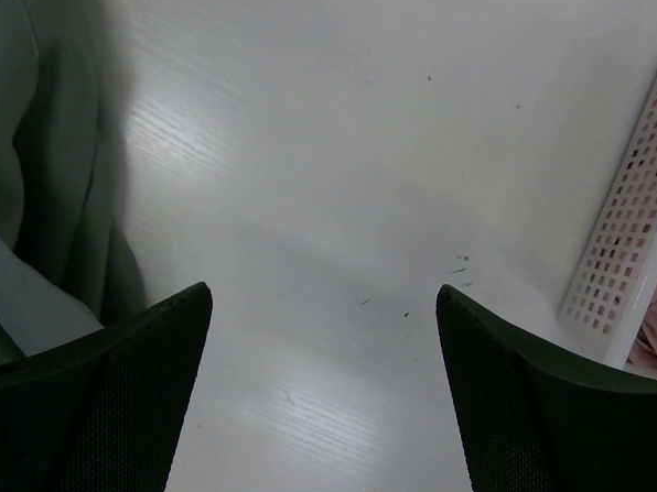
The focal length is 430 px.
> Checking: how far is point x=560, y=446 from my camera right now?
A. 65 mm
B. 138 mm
A
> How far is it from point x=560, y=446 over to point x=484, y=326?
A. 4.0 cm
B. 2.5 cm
A
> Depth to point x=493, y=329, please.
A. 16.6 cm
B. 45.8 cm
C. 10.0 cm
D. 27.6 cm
C
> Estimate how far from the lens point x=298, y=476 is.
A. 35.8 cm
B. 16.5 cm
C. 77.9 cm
A
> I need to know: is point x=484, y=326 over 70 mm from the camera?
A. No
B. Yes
B
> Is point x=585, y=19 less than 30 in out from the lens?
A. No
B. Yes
B
